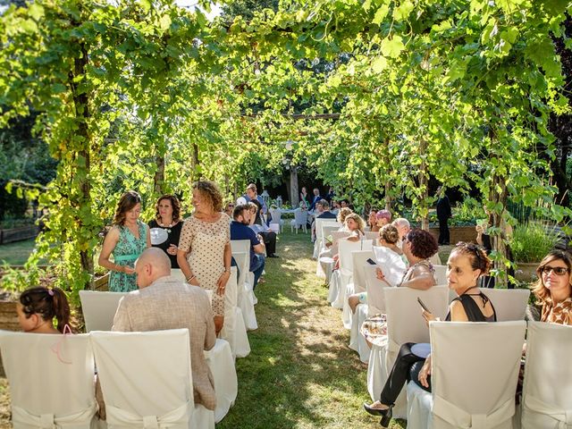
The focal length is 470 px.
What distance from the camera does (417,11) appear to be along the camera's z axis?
3775 mm

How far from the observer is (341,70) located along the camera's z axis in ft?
19.1

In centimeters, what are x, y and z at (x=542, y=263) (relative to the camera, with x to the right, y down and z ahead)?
(178, 34, 326)

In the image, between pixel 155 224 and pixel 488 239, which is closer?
pixel 155 224

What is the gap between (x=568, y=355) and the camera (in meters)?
2.65

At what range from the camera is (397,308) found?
3.65m

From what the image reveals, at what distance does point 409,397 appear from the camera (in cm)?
330

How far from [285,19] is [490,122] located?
1961 mm

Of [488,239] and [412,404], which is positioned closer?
[412,404]

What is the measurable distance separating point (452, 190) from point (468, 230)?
16.8ft

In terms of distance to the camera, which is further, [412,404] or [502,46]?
[412,404]

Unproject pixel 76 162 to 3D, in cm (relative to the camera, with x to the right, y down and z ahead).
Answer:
(-155, -39, 349)

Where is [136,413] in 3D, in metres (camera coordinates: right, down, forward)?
(-0.85, 1.14, 2.69)

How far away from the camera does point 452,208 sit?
19094 mm

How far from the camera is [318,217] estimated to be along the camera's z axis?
12.1 metres

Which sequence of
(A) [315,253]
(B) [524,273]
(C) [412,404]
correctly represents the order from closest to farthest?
(C) [412,404] < (B) [524,273] < (A) [315,253]

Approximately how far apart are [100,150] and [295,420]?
2.90 metres

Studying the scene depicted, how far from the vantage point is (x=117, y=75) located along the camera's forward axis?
3.50m

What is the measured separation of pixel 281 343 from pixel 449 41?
148 inches

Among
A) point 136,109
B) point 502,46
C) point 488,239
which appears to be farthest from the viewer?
point 488,239

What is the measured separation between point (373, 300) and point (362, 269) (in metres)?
1.05

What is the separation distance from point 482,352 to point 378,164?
6283 millimetres

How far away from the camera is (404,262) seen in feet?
15.6
